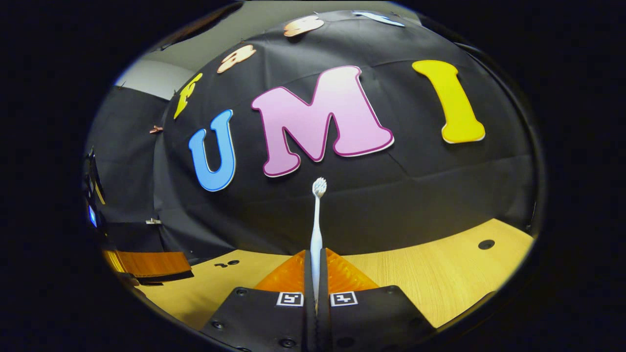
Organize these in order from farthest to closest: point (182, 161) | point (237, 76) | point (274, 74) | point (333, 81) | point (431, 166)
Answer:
point (182, 161) > point (237, 76) > point (274, 74) > point (333, 81) > point (431, 166)

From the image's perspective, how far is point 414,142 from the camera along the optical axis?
1.059ft

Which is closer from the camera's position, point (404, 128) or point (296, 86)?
point (404, 128)

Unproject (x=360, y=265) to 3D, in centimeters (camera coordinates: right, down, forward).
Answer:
(12.8, 26.3, 35.7)

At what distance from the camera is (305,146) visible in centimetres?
41.4

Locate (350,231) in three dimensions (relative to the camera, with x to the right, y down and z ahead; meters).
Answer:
(0.108, 0.167, 0.422)

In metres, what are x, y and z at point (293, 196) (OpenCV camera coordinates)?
(-0.057, 0.052, 0.455)

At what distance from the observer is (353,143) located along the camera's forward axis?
37.6 cm

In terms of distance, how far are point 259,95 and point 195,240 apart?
0.876 meters

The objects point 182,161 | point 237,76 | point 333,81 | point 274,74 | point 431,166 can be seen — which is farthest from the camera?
point 182,161

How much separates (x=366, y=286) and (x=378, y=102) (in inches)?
16.75

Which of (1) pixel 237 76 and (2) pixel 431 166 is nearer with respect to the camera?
(2) pixel 431 166

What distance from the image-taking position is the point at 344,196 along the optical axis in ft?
1.336

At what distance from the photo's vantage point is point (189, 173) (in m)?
0.594

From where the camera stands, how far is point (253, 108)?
446mm

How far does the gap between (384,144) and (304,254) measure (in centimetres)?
34.0

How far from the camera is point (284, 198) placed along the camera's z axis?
0.467m

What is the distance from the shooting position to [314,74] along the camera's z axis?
1.227 ft

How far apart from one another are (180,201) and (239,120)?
26.39 inches

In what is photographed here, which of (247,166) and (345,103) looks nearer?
(345,103)

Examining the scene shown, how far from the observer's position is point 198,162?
1.812 feet

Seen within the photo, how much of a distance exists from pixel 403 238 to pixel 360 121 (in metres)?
0.382

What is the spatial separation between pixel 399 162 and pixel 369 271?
0.317 m
